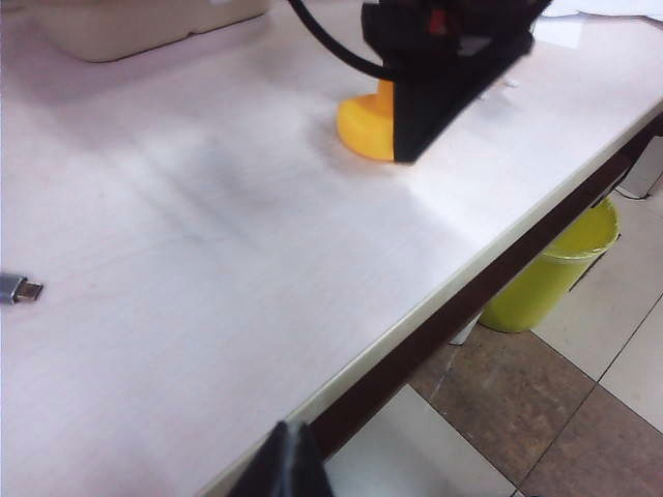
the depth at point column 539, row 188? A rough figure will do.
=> 24 cm
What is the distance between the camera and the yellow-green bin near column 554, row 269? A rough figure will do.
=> 85 cm
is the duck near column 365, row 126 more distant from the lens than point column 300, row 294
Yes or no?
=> yes
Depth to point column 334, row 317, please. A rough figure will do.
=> 19 cm
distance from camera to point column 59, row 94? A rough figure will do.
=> 27 cm
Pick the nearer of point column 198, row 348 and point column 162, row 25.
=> point column 198, row 348
